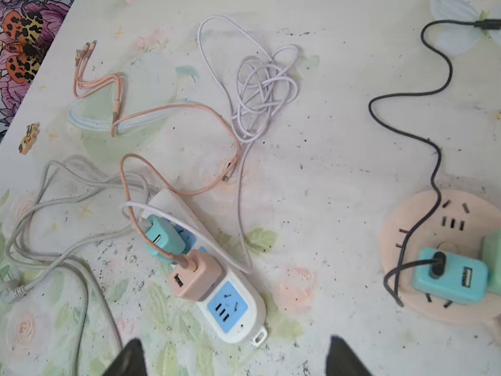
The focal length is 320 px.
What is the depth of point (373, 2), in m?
0.40
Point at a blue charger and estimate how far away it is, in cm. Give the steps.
Location: (454, 280)
Endpoints: (445, 298), (456, 254)
Size in the image = √((456 − 445)² + (298 − 254)²) = 45 px
Physical size ≈ 2.9 cm
Depth = focal length × physical size ÷ size in the image = 320 × 2.9 ÷ 45 = 20.6 cm
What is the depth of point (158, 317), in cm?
37.8
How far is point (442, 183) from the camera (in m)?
0.30
